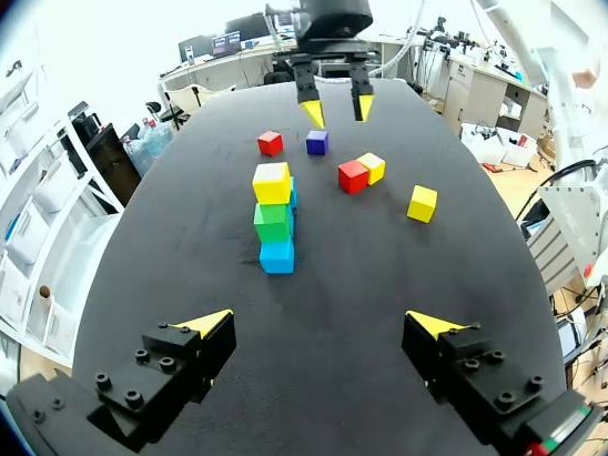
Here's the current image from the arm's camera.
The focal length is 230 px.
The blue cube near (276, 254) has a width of 0.033 meters.
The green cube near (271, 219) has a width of 0.033 meters.
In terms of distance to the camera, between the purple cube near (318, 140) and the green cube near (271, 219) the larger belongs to the purple cube.
